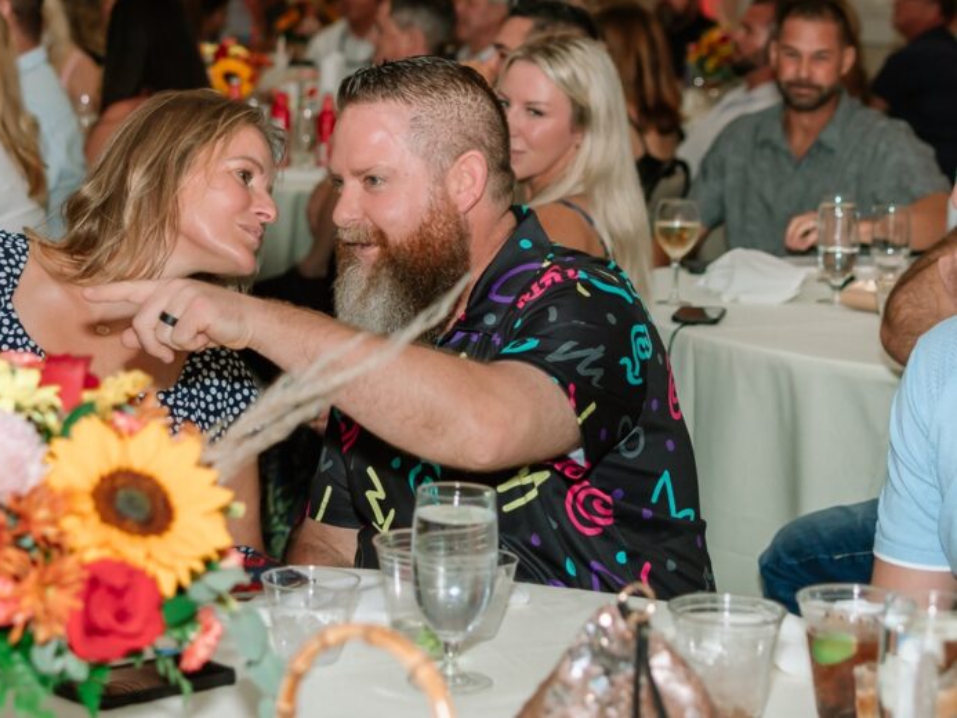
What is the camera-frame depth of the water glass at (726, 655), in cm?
147.9
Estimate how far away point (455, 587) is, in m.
1.580
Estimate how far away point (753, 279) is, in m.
4.039
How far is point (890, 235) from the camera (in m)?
4.039
